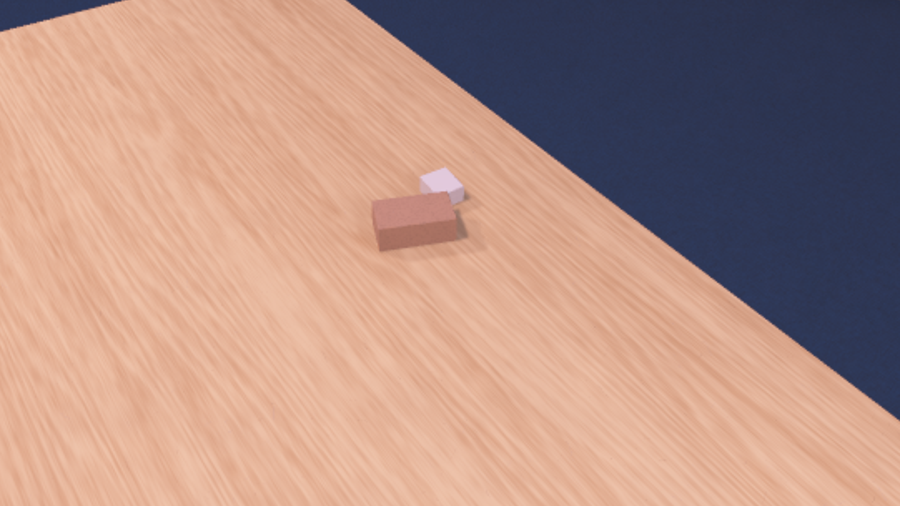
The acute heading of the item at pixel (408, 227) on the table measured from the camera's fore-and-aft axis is 75°.
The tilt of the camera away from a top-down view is 45°.
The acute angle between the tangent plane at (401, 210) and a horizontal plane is 0°.
